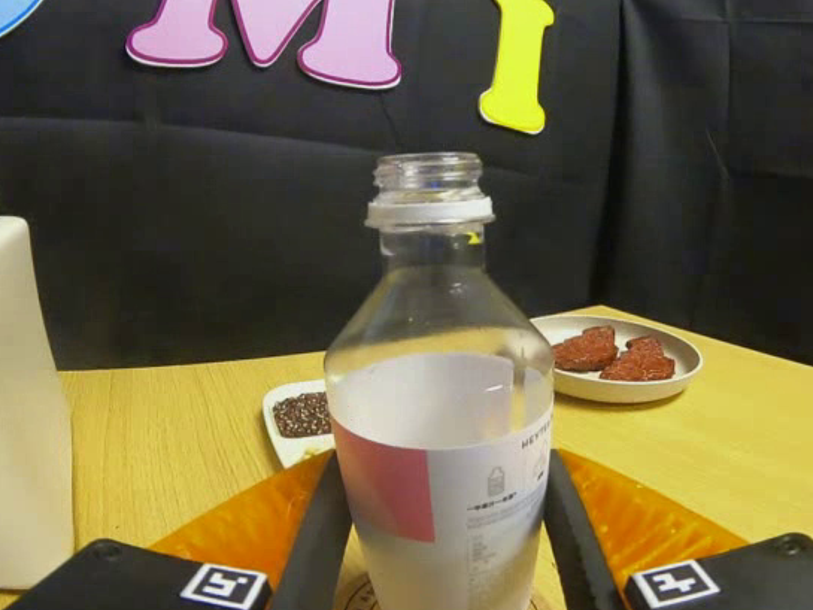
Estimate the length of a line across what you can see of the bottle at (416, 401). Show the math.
Actual size ≈ 5.5 cm
Edge pixels: (327, 401), (554, 401)
Apparent size = 554 − 327 = 227 px
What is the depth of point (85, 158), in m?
0.37
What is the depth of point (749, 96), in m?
0.92
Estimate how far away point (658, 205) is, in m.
1.06
